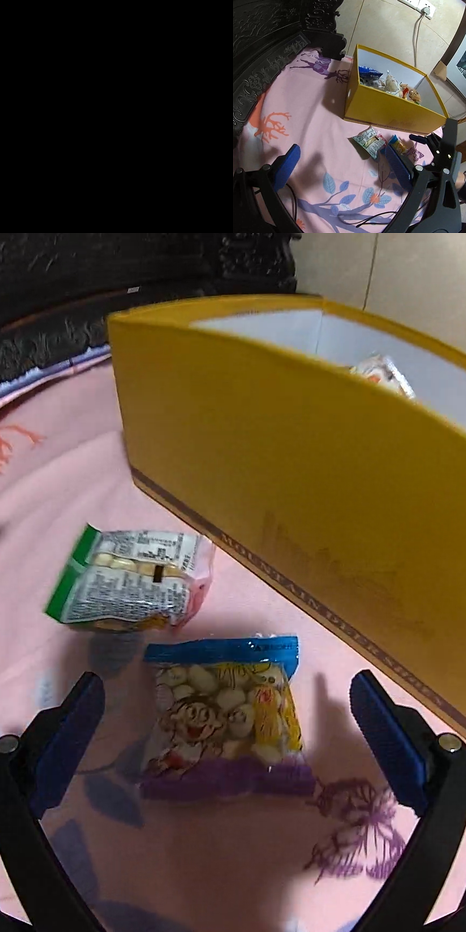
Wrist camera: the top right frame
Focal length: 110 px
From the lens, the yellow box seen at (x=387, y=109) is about 22.8cm away.
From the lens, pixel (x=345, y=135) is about 25.8cm away.
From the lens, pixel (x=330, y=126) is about 25.9cm away.
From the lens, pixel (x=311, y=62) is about 37.1cm away.
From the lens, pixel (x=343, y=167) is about 21.6cm away.
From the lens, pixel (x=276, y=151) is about 17.9cm away.
